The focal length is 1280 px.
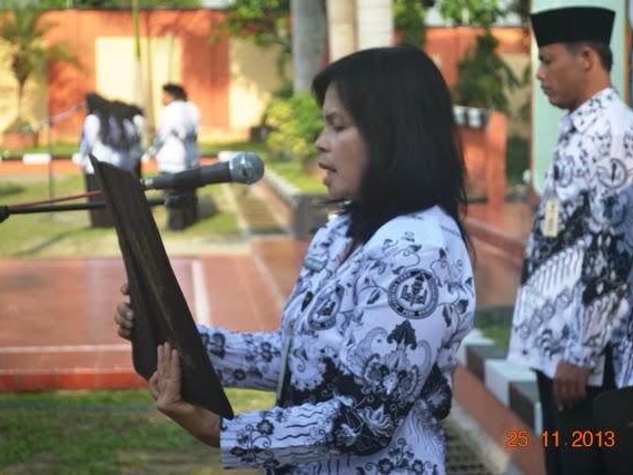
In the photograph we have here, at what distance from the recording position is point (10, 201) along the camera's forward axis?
18486 mm

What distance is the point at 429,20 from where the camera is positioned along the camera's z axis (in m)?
37.9

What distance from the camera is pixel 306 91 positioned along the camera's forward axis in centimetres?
1905

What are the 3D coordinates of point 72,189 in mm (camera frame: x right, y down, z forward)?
(-3821, -750, 20029)

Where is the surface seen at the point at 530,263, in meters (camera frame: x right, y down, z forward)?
(0.66, 0.08, 3.91)

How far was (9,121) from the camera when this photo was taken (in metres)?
34.8

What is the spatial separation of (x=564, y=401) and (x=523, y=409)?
2134 millimetres

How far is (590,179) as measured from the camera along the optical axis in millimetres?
3717

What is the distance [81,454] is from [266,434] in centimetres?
357

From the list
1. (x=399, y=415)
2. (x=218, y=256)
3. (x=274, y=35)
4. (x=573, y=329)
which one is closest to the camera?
(x=399, y=415)

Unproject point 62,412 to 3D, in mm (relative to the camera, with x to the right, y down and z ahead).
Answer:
(-1305, 898, 6568)

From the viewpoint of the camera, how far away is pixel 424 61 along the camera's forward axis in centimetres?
251

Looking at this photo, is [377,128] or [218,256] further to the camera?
[218,256]

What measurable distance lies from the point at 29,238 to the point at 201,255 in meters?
2.59

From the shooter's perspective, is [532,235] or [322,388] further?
[532,235]

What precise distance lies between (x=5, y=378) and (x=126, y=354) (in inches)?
34.1

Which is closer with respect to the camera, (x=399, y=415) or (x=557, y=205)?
(x=399, y=415)

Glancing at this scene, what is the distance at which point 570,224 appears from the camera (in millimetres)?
3745

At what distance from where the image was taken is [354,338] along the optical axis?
235 centimetres

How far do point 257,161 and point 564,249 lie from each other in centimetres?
135

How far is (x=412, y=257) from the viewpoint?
2.36 m

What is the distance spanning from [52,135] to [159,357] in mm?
33079

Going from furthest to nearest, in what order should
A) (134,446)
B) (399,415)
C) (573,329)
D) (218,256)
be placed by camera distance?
(218,256) > (134,446) > (573,329) > (399,415)
